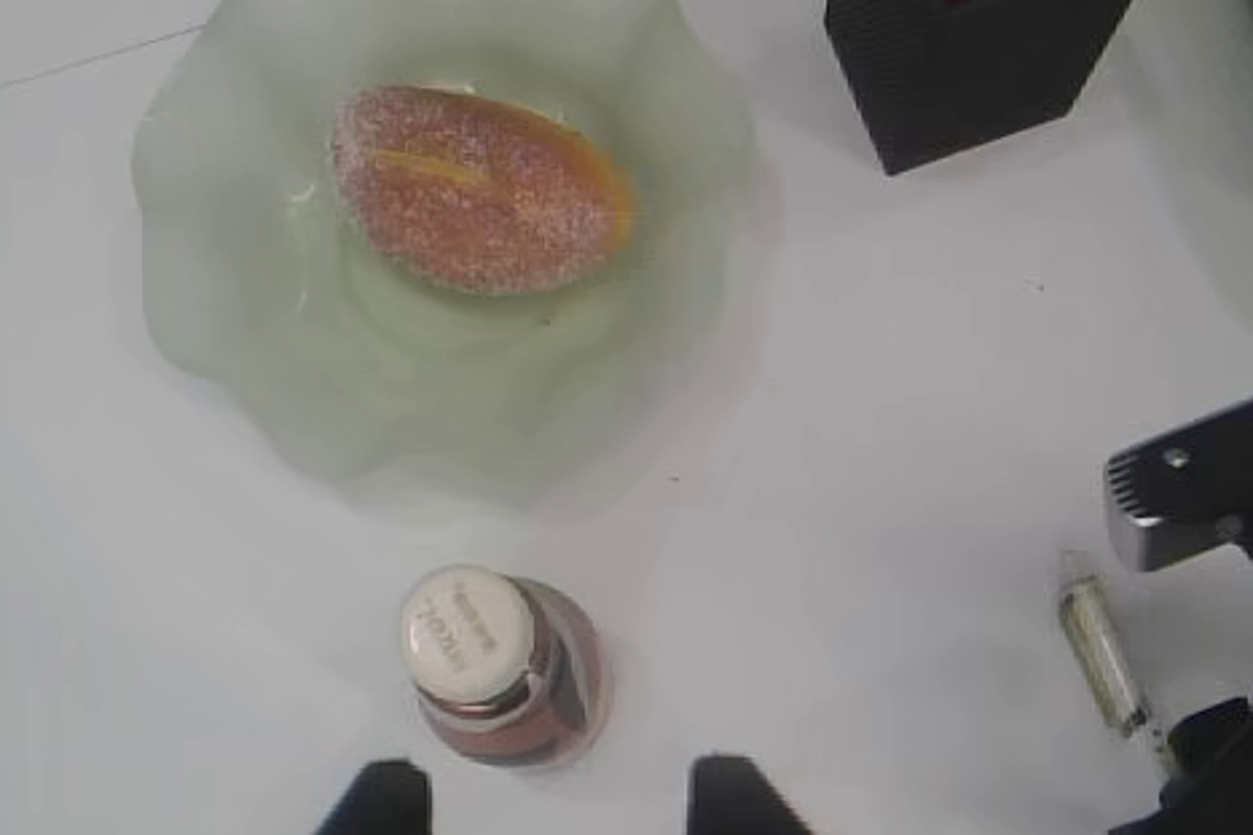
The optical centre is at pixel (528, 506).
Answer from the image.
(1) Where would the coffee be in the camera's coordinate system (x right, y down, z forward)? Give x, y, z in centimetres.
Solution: (-0.7, 3.9, 31.0)
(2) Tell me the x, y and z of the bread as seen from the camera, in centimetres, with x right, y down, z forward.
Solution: (-1.5, -10.8, 44.8)
